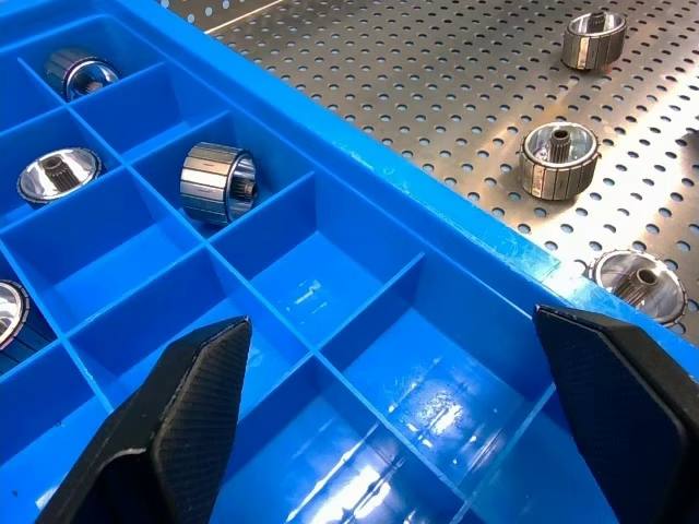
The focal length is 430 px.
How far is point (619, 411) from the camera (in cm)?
7.1
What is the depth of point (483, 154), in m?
0.277
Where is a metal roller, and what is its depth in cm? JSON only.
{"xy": [593, 40], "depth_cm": 31.2}
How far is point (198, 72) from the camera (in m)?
0.198
